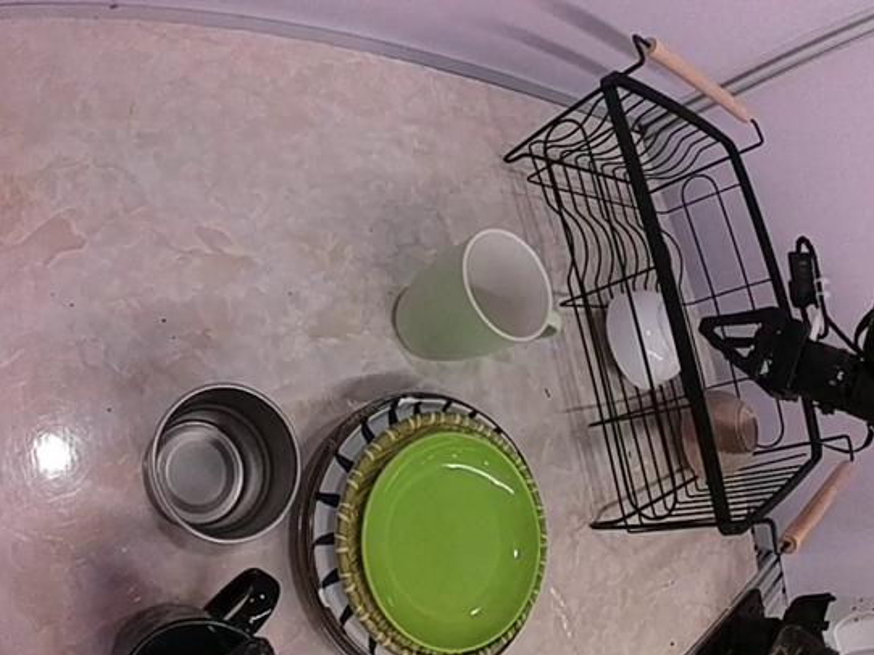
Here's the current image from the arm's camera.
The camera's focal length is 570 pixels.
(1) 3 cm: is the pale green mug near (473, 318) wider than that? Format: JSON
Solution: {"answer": true}
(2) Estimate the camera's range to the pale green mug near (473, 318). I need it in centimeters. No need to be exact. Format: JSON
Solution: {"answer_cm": 36}
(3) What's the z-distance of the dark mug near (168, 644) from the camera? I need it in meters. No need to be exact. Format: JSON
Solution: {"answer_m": 0.20}
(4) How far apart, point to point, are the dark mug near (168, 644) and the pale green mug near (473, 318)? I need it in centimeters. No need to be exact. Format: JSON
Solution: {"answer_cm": 26}
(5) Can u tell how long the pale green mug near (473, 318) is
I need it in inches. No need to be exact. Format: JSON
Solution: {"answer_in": 5}
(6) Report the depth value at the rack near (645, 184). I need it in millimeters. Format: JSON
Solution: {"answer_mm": 440}
